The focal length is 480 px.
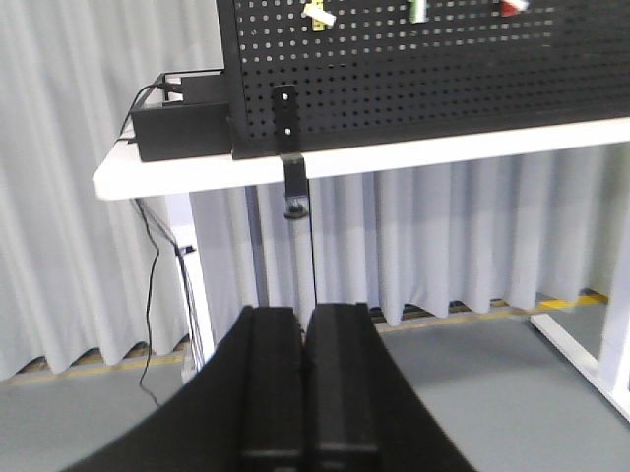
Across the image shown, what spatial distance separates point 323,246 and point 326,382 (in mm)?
1389

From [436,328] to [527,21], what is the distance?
1.173 metres

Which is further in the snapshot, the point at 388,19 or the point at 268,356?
the point at 388,19

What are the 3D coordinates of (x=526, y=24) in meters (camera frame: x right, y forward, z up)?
(0.303, 0.670, 0.262)

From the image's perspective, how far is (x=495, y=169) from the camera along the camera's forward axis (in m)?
1.477

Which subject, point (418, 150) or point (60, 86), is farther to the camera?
point (60, 86)

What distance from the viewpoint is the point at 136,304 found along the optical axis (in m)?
1.538

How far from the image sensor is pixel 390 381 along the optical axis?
0.088 metres

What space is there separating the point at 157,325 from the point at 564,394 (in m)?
1.198

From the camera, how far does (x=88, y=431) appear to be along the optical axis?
1.314 meters

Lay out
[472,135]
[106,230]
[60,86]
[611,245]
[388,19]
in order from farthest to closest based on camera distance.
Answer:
1. [611,245]
2. [106,230]
3. [60,86]
4. [472,135]
5. [388,19]

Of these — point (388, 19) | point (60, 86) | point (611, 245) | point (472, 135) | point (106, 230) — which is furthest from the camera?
point (611, 245)

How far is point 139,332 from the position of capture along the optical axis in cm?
157.7

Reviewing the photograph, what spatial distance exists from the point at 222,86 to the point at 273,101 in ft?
0.309

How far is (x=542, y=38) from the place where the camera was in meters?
0.683

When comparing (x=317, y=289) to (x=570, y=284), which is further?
(x=570, y=284)

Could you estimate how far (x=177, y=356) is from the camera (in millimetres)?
1568

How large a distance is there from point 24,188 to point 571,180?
1.631m

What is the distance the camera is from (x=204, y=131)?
0.684 m

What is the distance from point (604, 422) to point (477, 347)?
0.383m

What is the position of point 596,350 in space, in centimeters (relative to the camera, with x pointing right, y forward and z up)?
(89.8, 150.9, -41.8)

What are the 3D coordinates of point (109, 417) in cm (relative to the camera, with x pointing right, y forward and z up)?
(-54.0, 135.6, -56.2)

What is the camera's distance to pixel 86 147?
4.445 ft
